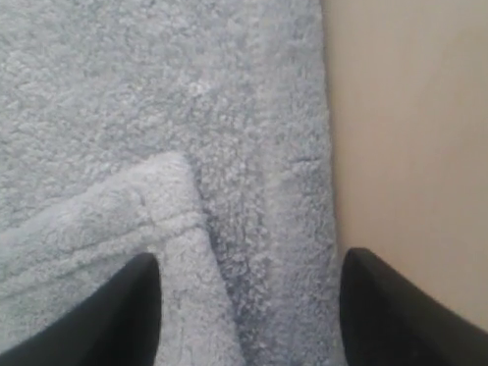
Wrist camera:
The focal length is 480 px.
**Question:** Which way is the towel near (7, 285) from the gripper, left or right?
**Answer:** Left

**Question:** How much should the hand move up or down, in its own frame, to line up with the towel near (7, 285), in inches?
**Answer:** Down by 0.8 inches

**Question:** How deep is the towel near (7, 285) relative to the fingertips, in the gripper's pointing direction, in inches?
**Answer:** 1.7 inches

